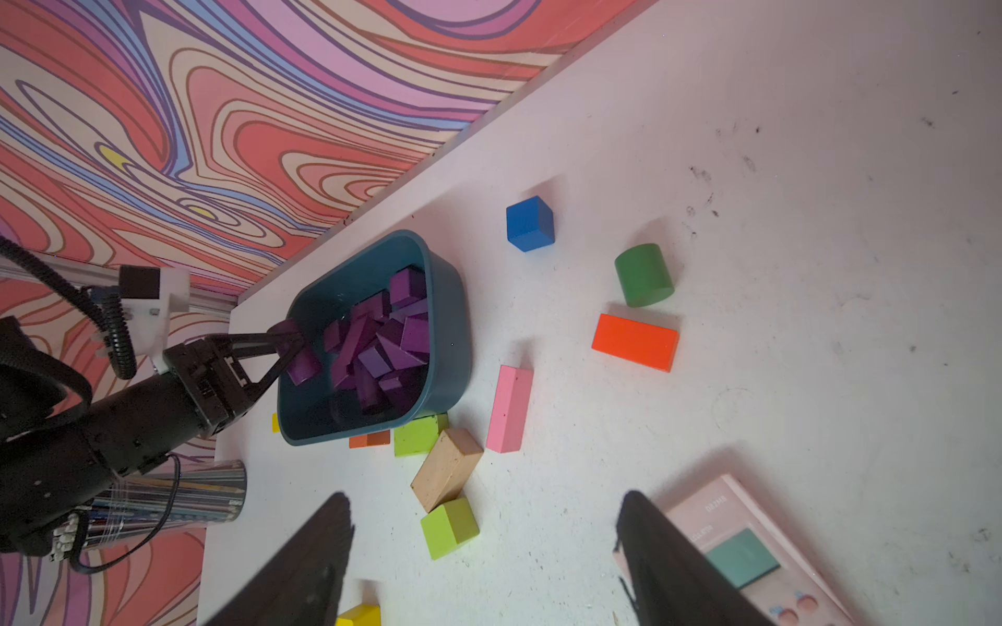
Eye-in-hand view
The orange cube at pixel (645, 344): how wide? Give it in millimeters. 25
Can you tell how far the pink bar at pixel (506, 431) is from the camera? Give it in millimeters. 267
